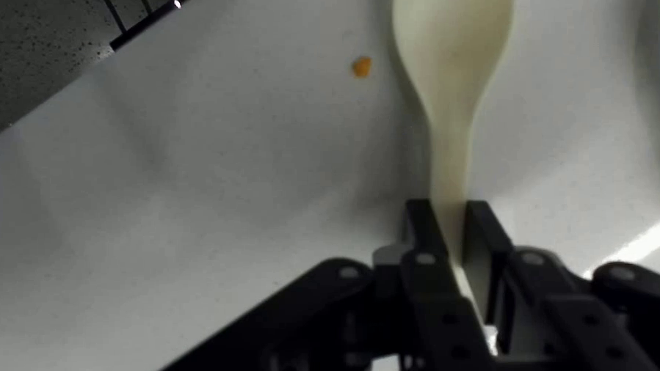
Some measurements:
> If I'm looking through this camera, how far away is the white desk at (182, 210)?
Roughly 0.165 m
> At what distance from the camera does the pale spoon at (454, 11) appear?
Roughly 0.155 m
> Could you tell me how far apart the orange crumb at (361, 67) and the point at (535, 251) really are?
Roughly 0.072 m
